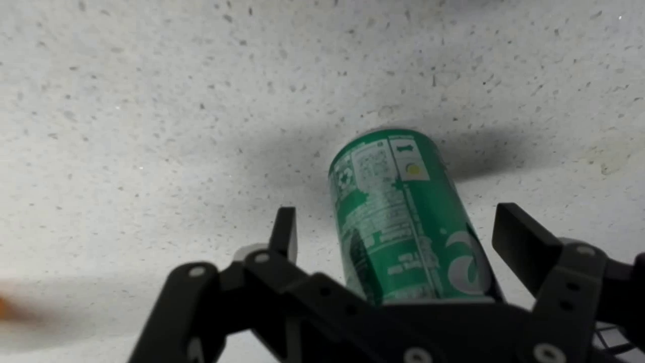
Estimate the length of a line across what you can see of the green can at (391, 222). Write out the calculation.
Actual span: about 5.3 cm
Endpoints: (338, 231), (464, 210)
Apparent span = sqrt((464 - 338)^2 + (231 - 210)^2) = 128 px
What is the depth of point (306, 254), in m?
0.250
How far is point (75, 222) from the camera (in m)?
0.198
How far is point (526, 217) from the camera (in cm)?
14.2
